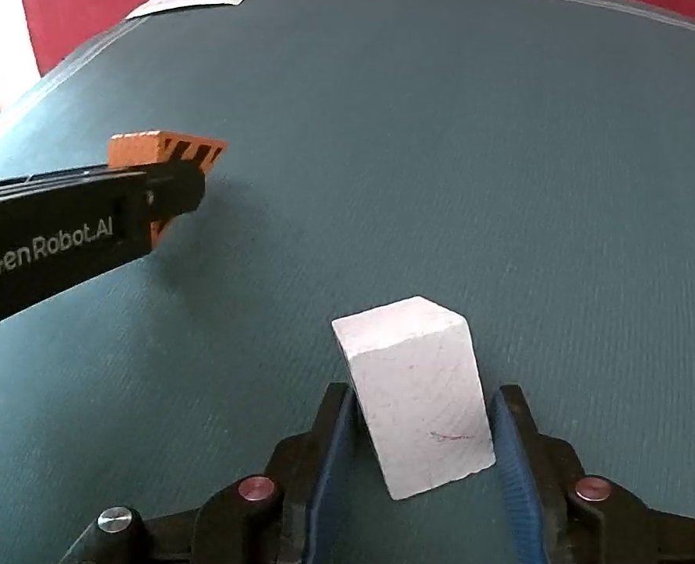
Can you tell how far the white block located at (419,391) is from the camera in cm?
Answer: 10.5
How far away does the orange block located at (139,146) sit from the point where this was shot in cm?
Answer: 15.3
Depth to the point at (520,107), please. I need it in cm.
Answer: 21.8
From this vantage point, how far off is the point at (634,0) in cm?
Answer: 33.3
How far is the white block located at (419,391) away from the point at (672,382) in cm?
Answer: 8.2
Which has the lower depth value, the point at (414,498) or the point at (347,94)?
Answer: point at (414,498)
